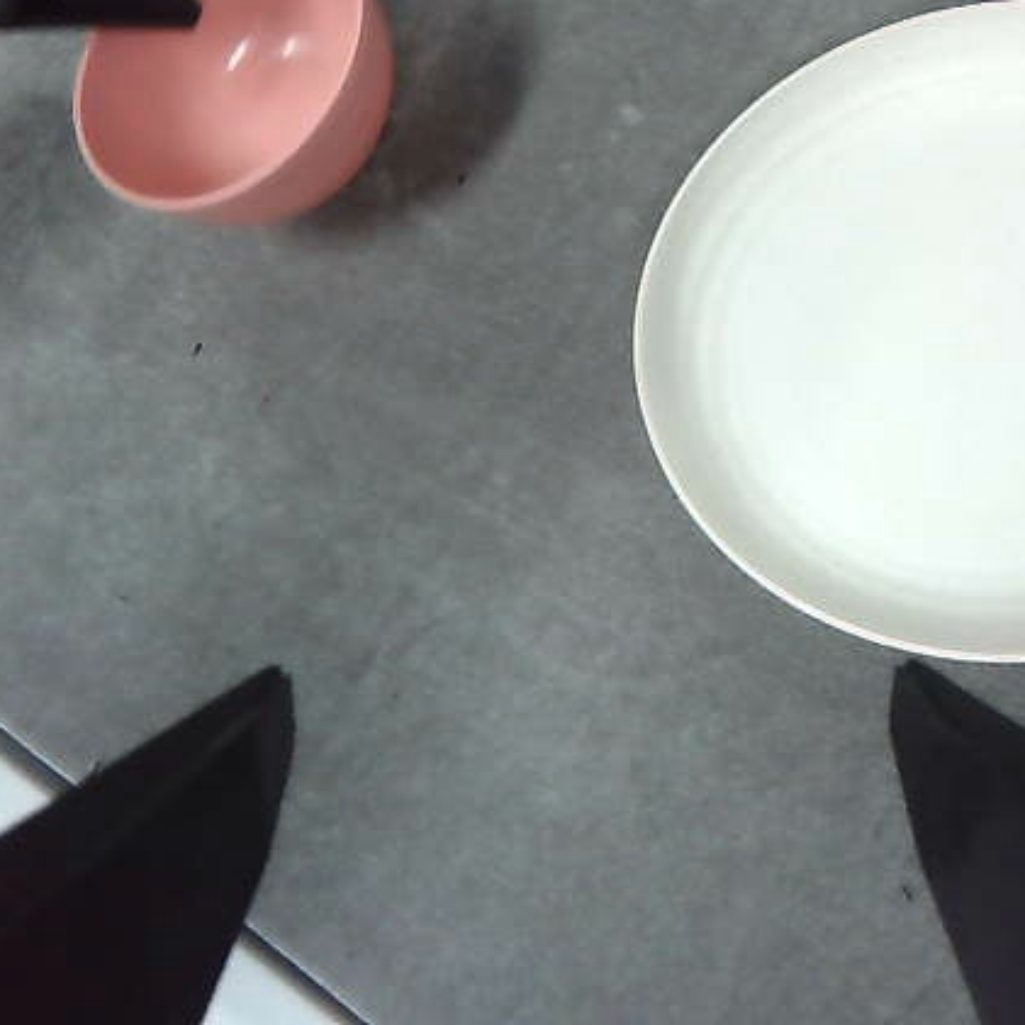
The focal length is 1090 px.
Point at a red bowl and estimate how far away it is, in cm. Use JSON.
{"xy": [244, 62], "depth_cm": 44.2}
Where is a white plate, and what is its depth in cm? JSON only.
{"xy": [999, 322], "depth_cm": 32.6}
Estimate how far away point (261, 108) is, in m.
0.442
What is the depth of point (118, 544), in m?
0.405
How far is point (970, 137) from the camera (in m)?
0.349
